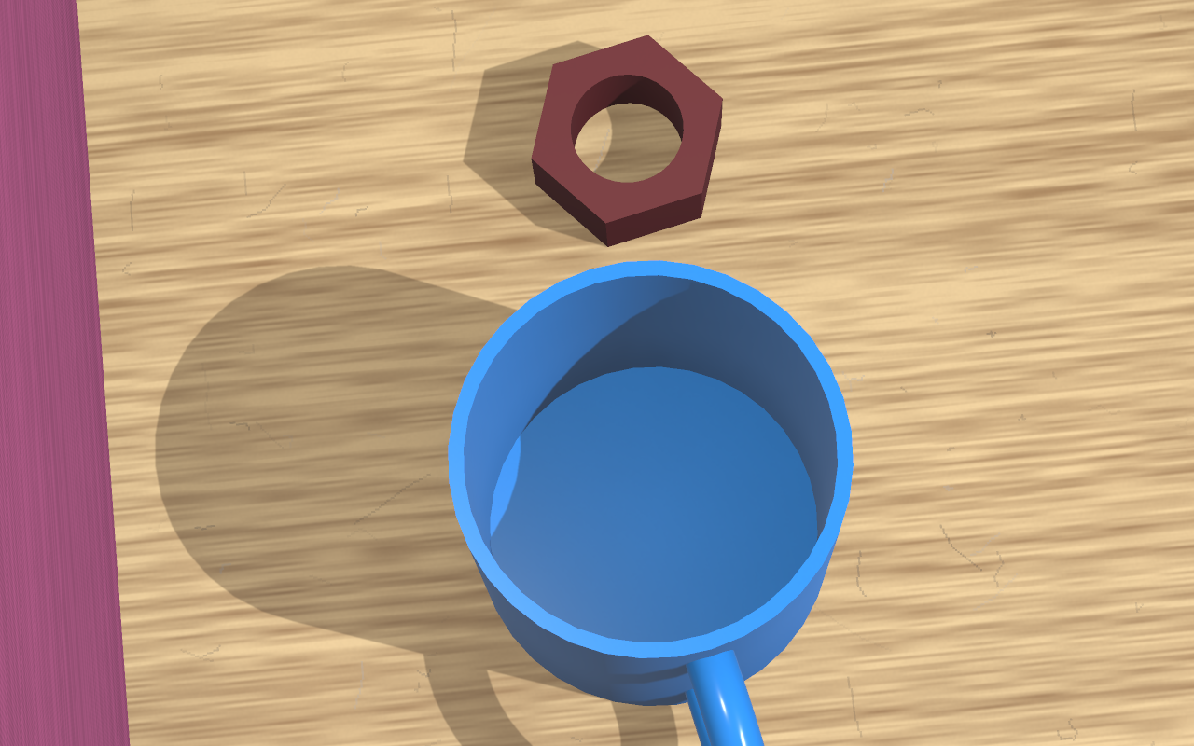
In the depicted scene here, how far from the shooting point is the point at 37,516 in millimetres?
558

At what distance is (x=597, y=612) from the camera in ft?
2.065

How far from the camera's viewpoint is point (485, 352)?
560mm

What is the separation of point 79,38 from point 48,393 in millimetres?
118

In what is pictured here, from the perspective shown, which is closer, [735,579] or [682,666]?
[682,666]

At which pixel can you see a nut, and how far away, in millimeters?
[605, 88], 645 millimeters

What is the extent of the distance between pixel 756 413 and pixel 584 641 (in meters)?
0.107

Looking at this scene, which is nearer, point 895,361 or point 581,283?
point 581,283

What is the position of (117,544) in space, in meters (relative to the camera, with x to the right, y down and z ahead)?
(-0.106, 0.038, 0.640)

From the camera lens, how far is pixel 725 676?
55.5 centimetres

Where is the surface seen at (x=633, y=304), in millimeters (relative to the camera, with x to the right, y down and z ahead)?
(7, -14, 584)

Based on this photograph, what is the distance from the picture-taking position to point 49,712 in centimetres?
54.8

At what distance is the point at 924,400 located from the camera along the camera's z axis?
0.642m

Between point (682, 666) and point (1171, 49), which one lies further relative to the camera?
point (1171, 49)

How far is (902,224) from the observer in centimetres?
65.1

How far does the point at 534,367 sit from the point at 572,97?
0.072 metres

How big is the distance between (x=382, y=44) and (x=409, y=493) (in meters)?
0.105

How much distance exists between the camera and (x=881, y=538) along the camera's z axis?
63.5cm
